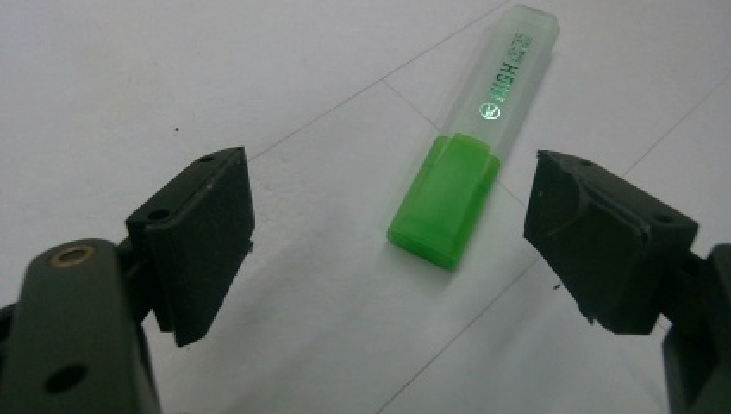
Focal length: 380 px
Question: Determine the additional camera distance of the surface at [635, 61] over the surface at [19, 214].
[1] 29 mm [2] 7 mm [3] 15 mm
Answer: [1]

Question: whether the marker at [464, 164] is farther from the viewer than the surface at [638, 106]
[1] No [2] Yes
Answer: [1]

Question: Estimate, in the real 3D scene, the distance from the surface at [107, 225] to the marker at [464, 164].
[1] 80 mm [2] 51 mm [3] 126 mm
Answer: [3]

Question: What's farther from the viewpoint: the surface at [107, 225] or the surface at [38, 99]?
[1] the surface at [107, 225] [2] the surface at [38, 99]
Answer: [2]

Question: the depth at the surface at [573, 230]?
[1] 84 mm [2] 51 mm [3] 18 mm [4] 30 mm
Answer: [1]

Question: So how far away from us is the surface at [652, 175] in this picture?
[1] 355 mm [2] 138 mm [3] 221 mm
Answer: [2]

